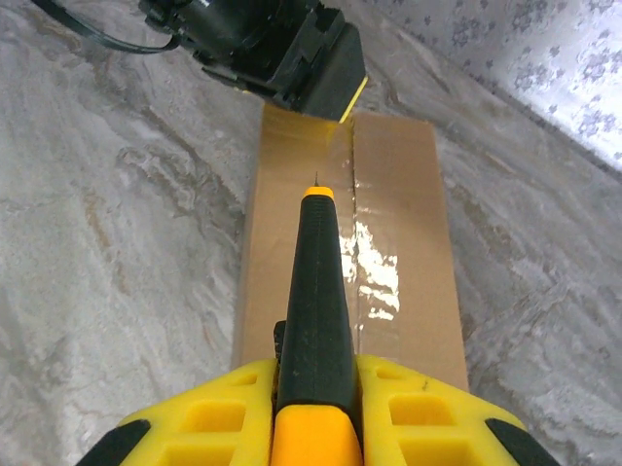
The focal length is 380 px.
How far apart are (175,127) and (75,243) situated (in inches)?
6.53

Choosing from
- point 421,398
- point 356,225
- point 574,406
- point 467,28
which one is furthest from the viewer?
point 467,28

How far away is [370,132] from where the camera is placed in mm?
276

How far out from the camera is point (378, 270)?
0.234m

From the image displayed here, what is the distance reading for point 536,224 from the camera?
0.492 meters

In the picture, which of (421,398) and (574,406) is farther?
(574,406)

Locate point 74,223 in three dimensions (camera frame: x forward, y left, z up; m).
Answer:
(0.372, 0.233, 0.010)

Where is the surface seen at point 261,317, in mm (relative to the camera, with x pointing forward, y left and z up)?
(212, 28, -47)

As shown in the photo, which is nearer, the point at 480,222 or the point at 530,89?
the point at 480,222

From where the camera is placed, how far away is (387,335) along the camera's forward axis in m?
0.218

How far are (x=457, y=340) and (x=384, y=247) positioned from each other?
0.070m

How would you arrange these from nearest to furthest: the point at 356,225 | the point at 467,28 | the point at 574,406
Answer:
the point at 356,225, the point at 574,406, the point at 467,28

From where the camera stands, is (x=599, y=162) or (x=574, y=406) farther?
(x=599, y=162)

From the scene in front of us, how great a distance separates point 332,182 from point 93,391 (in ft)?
0.886

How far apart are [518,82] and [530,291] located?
1.058 ft

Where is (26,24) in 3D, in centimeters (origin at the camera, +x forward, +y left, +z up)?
(44.9, 33.7, 24.7)

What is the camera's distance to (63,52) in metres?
0.445

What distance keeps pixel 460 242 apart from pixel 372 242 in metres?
0.258

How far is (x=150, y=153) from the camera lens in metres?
0.417

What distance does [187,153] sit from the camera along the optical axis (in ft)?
1.400

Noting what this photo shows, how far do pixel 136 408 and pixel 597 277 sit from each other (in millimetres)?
545

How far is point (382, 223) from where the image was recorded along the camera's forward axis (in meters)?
0.248

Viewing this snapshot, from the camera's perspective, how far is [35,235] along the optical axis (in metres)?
0.360
